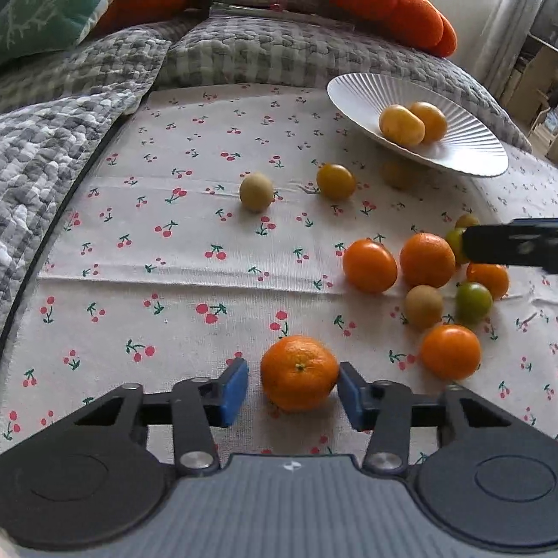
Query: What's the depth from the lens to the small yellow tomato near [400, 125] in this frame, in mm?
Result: ~267mm
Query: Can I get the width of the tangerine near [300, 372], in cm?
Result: ~3.4cm
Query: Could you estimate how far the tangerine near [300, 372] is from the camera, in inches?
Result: ~5.3in
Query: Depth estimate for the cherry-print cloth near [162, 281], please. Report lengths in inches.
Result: ~7.3in
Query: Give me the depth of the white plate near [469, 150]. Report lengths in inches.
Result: ~11.6in
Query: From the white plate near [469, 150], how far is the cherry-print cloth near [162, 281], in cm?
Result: ~34.0cm
